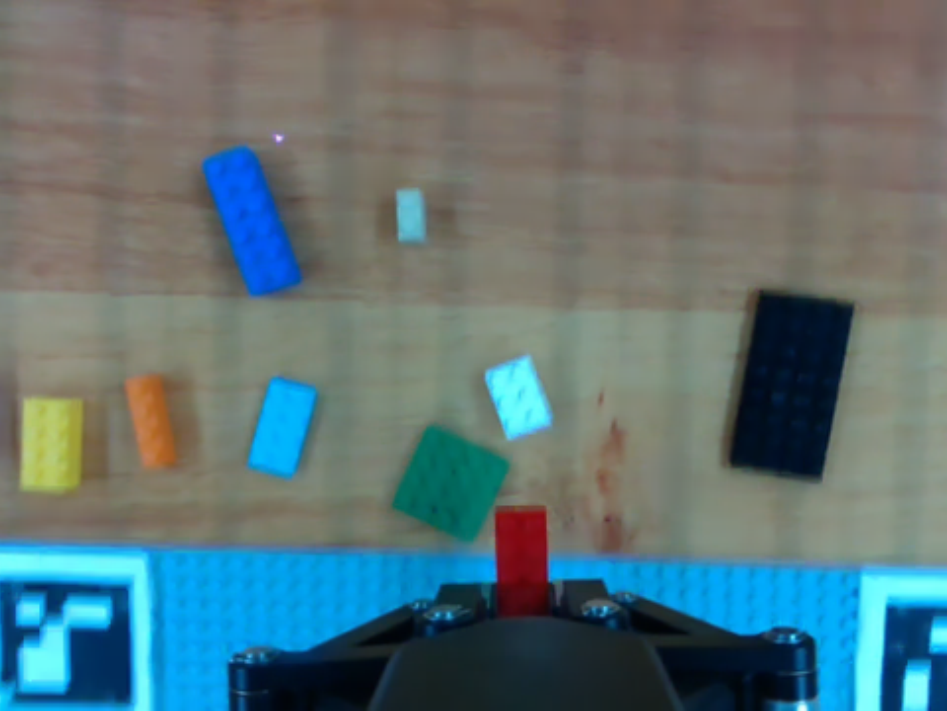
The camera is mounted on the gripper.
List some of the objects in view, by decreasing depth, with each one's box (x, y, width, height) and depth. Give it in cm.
1. green lego brick: [393, 427, 116, 114]; 31.5 cm
2. light blue lego brick: [249, 377, 69, 101]; 31.4 cm
3. yellow lego brick: [20, 399, 63, 95]; 31.1 cm
4. white lego brick: [485, 356, 67, 84]; 31.1 cm
5. orange lego brick: [126, 375, 52, 93]; 31.0 cm
6. black lego brick: [730, 290, 124, 190]; 30.8 cm
7. dark blue lego brick: [203, 146, 99, 150]; 30.5 cm
8. white lego brick: [397, 188, 29, 55]; 30.4 cm

